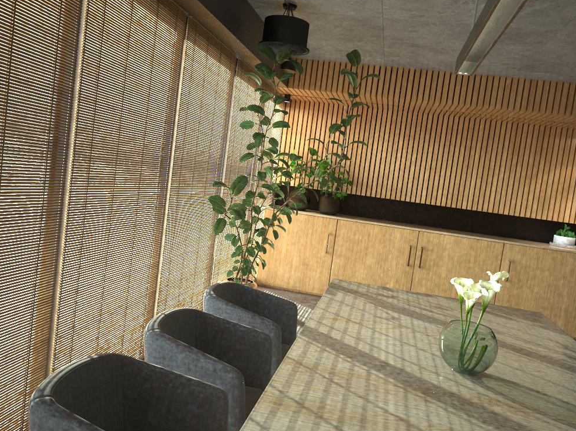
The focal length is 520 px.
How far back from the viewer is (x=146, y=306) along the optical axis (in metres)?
4.44

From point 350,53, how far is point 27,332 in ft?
13.9

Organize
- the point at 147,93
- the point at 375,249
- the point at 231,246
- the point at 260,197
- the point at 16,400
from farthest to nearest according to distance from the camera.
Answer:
the point at 375,249
the point at 231,246
the point at 260,197
the point at 147,93
the point at 16,400

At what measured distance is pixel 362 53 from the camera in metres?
6.68

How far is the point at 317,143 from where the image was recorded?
28.2 feet

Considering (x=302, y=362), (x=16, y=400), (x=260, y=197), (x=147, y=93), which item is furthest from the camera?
(x=260, y=197)

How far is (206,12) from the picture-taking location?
4293mm

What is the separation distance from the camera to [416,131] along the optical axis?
8.27m

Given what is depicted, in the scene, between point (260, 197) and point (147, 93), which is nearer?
point (147, 93)

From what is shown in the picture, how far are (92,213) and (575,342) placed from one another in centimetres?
340

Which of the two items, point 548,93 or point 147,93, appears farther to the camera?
point 548,93

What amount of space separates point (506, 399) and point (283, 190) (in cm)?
678

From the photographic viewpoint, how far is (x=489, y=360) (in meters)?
2.57

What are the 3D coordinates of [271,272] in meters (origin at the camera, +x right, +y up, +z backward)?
(-0.26, -0.91, -8.23)

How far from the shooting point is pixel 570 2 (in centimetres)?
416

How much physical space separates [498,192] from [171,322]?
6517 millimetres

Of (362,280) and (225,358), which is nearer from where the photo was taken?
(225,358)

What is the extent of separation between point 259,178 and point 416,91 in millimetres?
2897

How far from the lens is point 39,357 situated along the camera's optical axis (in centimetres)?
310

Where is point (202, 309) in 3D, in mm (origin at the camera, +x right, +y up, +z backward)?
(-977, -1075, -5927)

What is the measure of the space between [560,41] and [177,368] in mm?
4855

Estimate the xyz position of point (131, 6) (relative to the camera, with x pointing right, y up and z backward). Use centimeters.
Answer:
(-107, 143, -355)

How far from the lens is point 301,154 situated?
8649 millimetres
